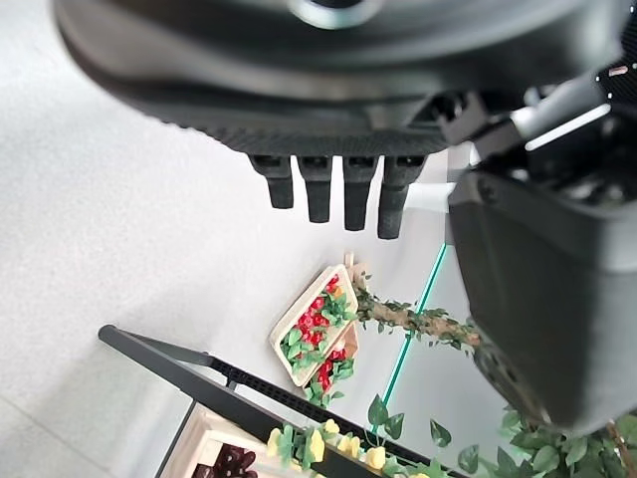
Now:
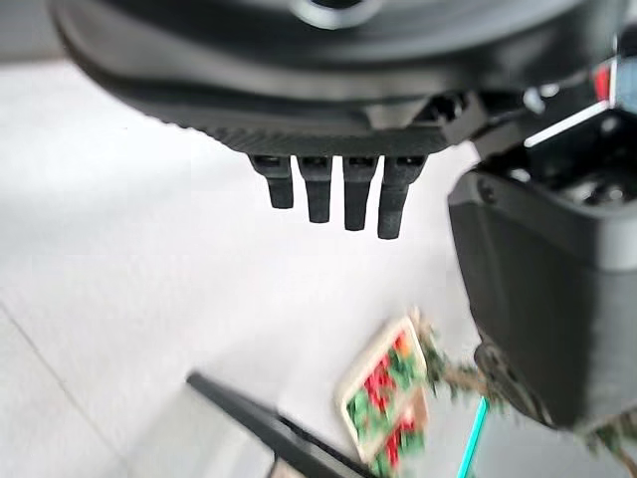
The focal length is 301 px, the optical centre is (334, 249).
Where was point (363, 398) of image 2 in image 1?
[296, 336]
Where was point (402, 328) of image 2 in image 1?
[336, 273]
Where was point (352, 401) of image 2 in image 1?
[285, 339]
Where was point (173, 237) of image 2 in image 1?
[58, 178]
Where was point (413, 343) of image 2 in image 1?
[346, 285]
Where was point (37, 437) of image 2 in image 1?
out of view
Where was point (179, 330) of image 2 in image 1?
[81, 283]
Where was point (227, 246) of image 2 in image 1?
[132, 189]
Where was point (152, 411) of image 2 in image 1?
[61, 367]
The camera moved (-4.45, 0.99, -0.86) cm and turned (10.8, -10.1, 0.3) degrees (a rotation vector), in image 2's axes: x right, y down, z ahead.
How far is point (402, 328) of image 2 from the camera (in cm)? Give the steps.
In image 1: (336, 273)
Lens distortion: small
With the camera's turn undone = (336, 273) rotated by (-10.8, 10.1, -0.3) degrees = (391, 333)
Shift in x = 391 - 402 = -11 px
Pixels from centre = 391 - 334 = 57 px
Depth = (focal length * move right - pixels from centre * move ahead) / shift = (301 * (-4.45) - 57 * (-0.86)) / (-11) = (-1339.45 - (-49.02)) / (-11) = -1290.43 / (-11) = 117.3 cm
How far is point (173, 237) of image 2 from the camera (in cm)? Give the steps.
In image 1: (58, 178)
Lens distortion: small
With the camera's turn undone = (58, 178) rotated by (-10.8, 10.1, -0.3) degrees = (147, 242)
Shift in x = 147 - 173 = -26 px
Pixels from centre = 147 - 334 = -187 px
Depth = (focal length * move right - pixels from centre * move ahead) / shift = (301 * (-4.45) - (-187) * (-0.86)) / (-26) = (-1339.45 - 160.82) / (-26) = -1500.27 / (-26) = 57.7 cm
